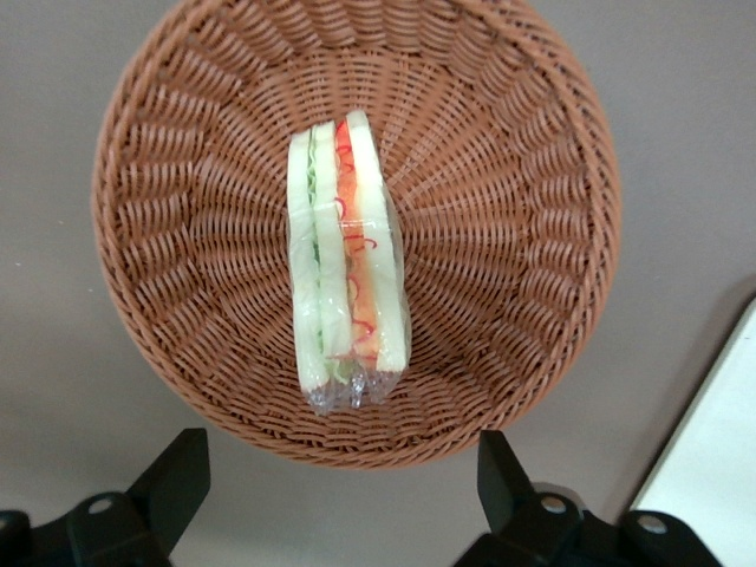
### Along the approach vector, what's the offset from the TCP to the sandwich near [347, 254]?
roughly 62 millimetres

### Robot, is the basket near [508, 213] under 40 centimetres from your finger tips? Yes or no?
yes

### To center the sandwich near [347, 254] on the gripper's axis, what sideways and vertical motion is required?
3 millimetres to the left; 59 millimetres up

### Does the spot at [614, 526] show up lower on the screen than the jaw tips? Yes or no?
yes

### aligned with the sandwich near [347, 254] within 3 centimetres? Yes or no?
no

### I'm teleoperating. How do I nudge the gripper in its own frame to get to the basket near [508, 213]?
92 millimetres to the right; 79 millimetres up; 135 millimetres forward

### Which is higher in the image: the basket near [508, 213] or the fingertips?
the basket near [508, 213]

